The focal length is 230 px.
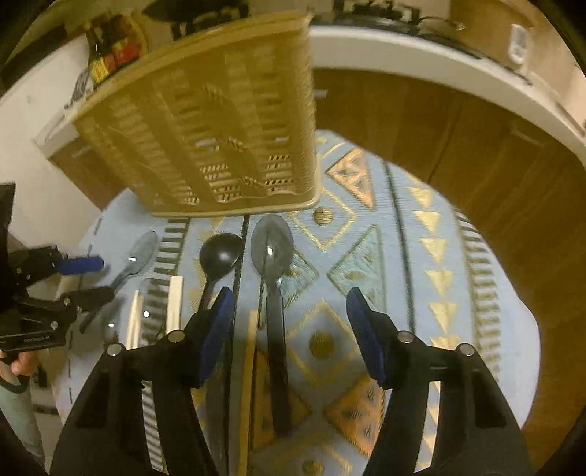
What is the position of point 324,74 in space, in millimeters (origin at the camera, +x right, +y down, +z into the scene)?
(43, -222, 244)

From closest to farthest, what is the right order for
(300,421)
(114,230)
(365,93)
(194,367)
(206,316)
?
(194,367)
(206,316)
(300,421)
(114,230)
(365,93)

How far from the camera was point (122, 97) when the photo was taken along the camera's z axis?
0.275 feet

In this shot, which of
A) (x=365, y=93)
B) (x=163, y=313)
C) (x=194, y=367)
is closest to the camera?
(x=194, y=367)

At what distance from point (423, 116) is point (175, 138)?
359 mm

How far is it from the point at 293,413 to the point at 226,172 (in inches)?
7.04

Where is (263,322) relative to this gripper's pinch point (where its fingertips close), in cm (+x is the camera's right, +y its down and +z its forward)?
(-2.2, 2.4, 2.5)

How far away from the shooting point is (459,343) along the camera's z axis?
0.123 meters

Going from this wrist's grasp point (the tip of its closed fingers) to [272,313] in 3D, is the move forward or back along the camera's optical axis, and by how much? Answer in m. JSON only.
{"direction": "forward", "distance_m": 0.027}

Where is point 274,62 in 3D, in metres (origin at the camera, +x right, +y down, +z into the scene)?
(-0.008, -0.083, 0.082)

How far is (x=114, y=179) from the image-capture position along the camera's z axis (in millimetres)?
456

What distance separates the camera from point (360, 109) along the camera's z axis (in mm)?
294

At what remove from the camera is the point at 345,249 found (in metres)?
0.172

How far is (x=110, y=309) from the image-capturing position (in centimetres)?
17.1

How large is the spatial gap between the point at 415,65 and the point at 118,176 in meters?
0.368

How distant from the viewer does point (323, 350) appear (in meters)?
0.140

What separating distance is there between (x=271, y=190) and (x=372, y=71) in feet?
0.752

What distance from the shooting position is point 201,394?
0.131 meters

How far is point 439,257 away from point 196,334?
17.8 centimetres

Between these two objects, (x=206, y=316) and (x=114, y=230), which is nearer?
(x=206, y=316)

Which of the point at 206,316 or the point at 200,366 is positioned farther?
the point at 206,316

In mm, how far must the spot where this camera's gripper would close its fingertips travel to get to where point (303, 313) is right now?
31

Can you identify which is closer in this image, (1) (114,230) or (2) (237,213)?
(2) (237,213)

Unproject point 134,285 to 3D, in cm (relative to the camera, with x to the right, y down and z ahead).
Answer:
(-15.6, 4.7, 18.1)

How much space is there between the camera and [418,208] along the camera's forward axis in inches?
7.06

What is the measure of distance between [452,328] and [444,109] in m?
0.332

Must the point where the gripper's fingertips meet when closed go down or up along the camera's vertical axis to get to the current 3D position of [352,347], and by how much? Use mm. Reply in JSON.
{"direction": "down", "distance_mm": 38}
